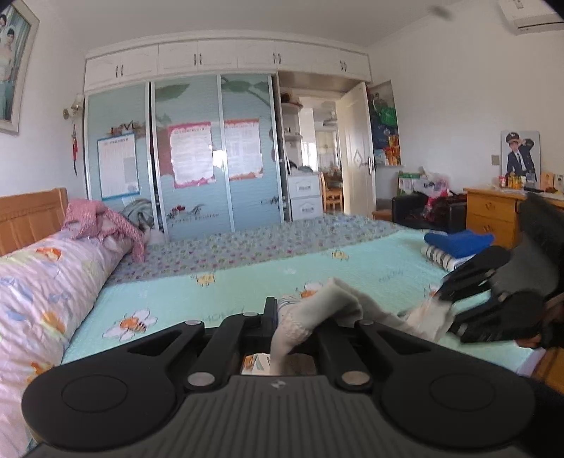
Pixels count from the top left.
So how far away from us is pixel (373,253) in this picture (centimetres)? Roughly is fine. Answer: approximately 107 cm
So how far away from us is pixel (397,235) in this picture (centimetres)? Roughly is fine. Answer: approximately 127 cm
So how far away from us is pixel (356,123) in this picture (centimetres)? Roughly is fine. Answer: approximately 293 cm
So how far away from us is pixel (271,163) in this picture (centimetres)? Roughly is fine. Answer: approximately 261 cm
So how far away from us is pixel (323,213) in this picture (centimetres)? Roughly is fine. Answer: approximately 288 cm
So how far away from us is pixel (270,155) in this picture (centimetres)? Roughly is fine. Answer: approximately 259 cm
